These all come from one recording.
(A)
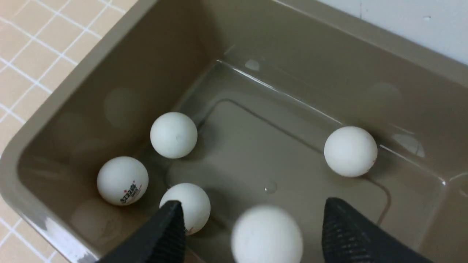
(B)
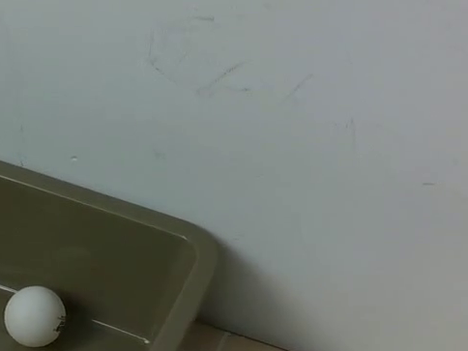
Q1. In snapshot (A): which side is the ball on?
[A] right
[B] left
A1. A

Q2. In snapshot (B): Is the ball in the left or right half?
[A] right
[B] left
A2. B

